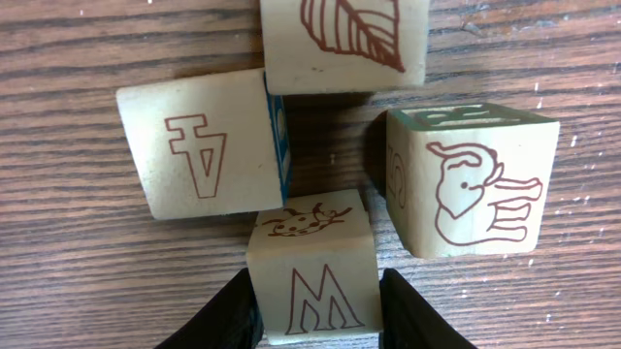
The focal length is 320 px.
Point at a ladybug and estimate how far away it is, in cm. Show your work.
Position in the image: (303, 224)
Edges: (276, 225), (348, 212)
Size in pixels = sqrt((348 - 276)^2 + (225 - 212)^2) = 73 px
True size ≈ 2.0 cm
Depth = focal length * true size / size in pixels = 320 * 2.0 / 73 = 8.8 cm
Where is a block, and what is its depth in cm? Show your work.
Position in the image: (204, 121)
Edges: (196, 77), (216, 215)
Size in pixels = sqrt((216 - 196)^2 + (215 - 77)^2) = 139 px
True size ≈ 2.9 cm
Depth = focal length * true size / size in pixels = 320 * 2.9 / 139 = 6.7 cm
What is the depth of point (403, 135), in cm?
7.0
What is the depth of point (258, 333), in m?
0.090
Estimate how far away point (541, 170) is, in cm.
6.5
